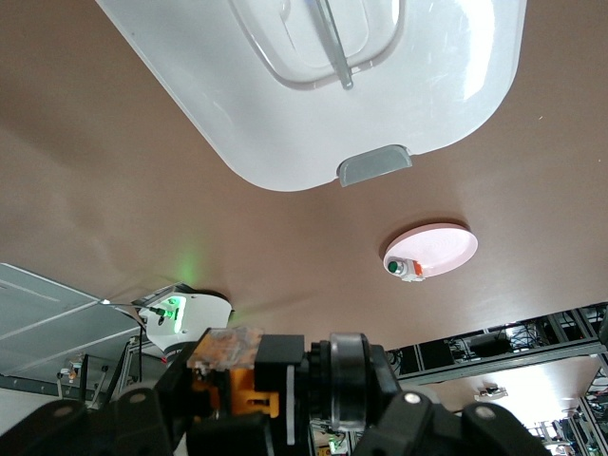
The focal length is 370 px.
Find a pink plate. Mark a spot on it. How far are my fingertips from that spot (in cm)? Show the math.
Where the fingertips would meet: at (283, 371), depth ~ 16.4 cm
Pink plate: at (442, 247), depth ~ 72.3 cm
Forward = object depth - fingertip depth = 72.3 - 16.4 = 55.9 cm
Right of the fingertips ~ 27.6 cm
Down from the fingertips ~ -3.2 cm
Distance = sqrt(forward**2 + right**2 + down**2) = sqrt(55.9**2 + 27.6**2 + (-3.2)**2) = 62.4 cm
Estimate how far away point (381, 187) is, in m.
0.578
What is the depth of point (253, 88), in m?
0.257
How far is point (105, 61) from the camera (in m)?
0.381
